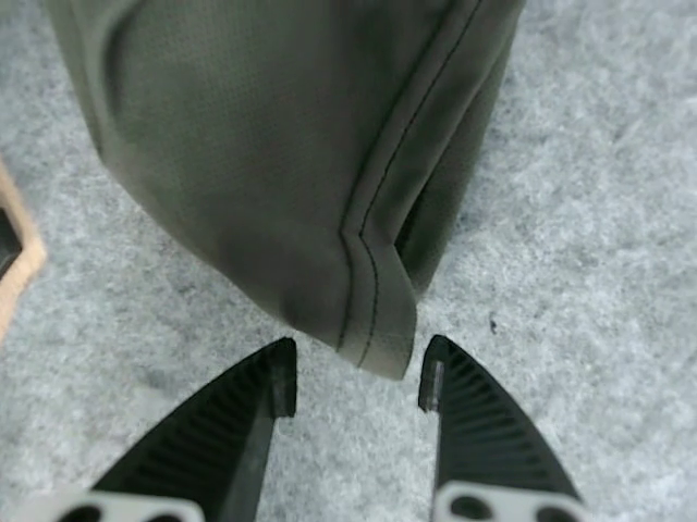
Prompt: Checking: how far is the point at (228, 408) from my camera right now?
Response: about 9.9 cm

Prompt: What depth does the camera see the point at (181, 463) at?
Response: about 8.4 cm

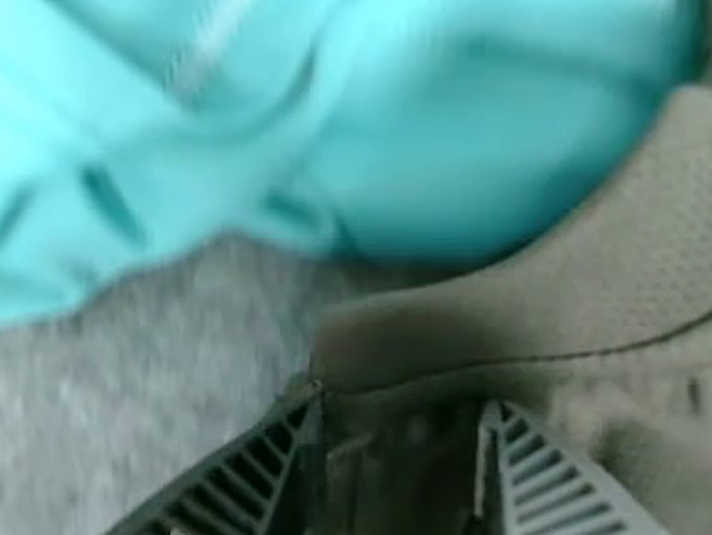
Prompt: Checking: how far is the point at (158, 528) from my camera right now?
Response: about 9.8 cm

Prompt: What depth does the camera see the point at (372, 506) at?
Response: about 14.2 cm

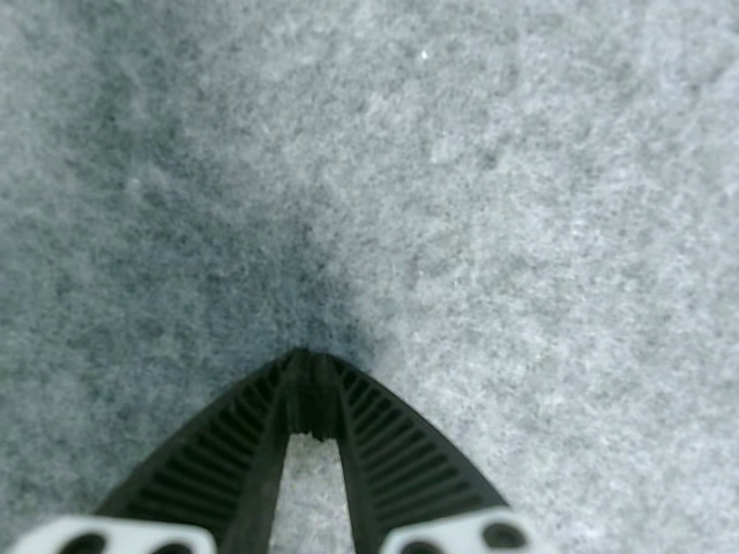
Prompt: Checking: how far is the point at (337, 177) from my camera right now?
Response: about 13.6 cm

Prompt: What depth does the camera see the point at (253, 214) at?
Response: about 13.7 cm

